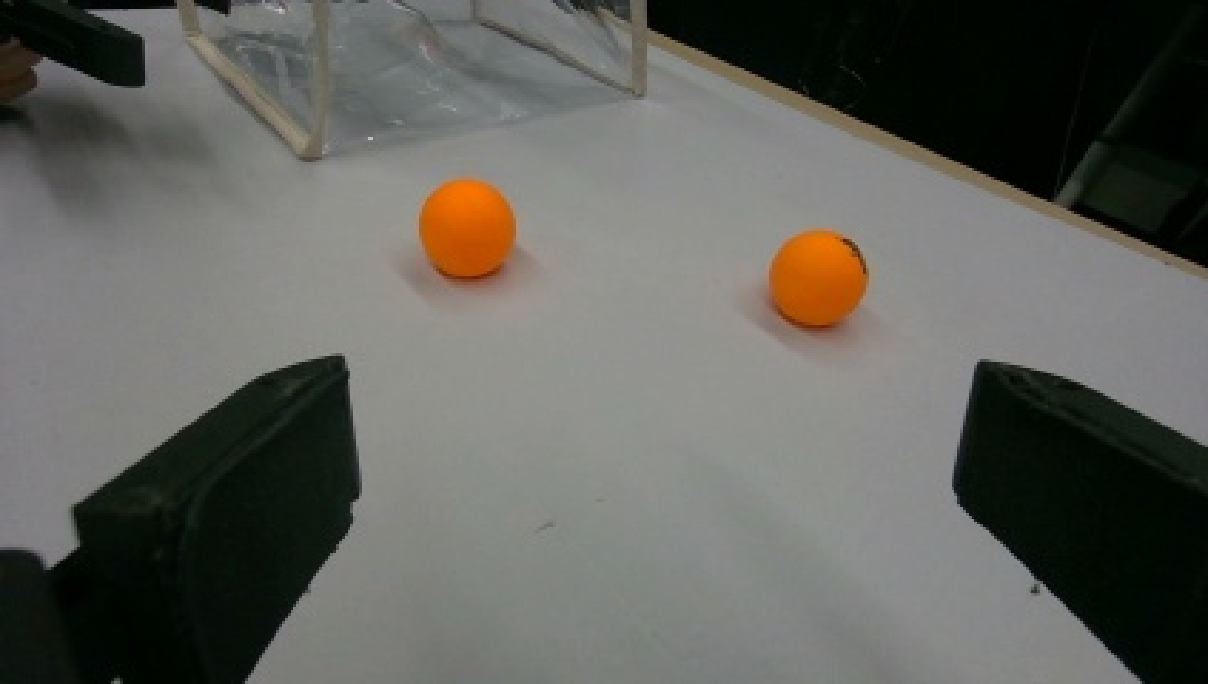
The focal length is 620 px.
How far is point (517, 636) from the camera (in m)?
0.157
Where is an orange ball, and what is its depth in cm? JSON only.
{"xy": [468, 220], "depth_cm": 24.6}
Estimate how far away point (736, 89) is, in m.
0.491
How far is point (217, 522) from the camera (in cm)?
5.8
